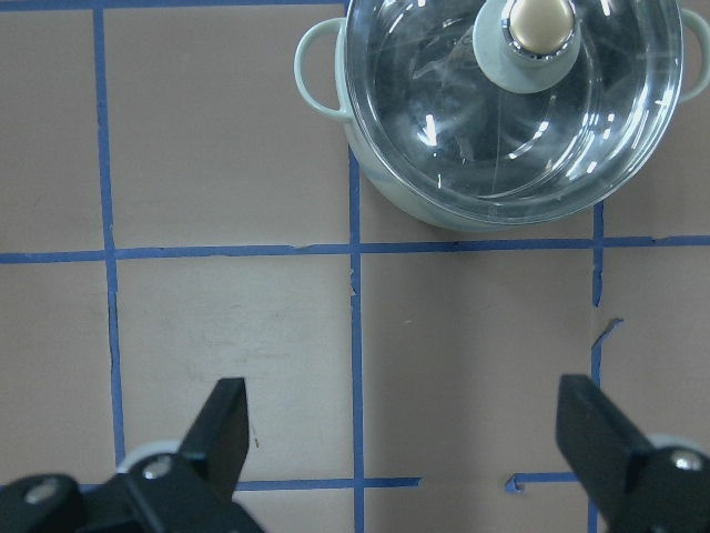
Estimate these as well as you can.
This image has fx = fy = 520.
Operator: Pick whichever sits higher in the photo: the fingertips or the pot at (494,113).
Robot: The pot at (494,113).
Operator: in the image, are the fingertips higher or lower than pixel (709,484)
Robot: Higher.
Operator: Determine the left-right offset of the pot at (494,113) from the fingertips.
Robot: Right 8.2 cm.
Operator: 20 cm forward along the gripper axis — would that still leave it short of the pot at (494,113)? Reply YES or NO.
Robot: YES.
